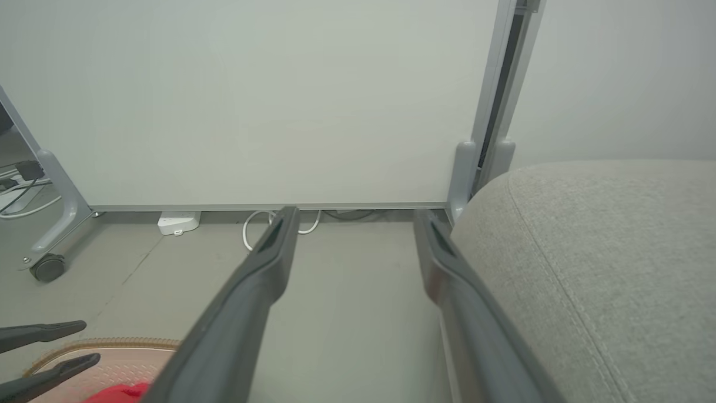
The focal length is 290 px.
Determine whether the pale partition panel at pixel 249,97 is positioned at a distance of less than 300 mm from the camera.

no

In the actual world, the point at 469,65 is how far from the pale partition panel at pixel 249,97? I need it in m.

0.414 m

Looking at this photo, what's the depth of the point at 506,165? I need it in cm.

62.3 cm

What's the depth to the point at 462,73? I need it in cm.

51.6 cm

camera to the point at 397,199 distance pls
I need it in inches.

27.3 in

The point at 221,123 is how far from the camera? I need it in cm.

58.5 cm

